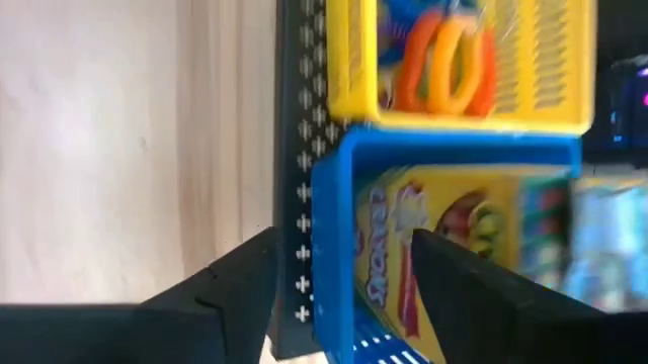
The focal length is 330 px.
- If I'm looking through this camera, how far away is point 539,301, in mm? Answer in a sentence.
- The distance between the lens and point 539,301 is 60 mm.
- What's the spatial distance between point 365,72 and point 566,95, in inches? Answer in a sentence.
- Measured in 3D, the distance from point 365,72 to point 566,95 is 5.6 in.
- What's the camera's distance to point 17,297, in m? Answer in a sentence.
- Looking through the camera, point 17,297 is about 0.221 m away.
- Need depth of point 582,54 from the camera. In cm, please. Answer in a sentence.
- Point 582,54 lies at roughly 18.3 cm from the camera.
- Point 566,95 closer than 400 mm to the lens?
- Yes.
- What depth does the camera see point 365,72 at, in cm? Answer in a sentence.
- In camera coordinates, point 365,72 has a depth of 12.3 cm.
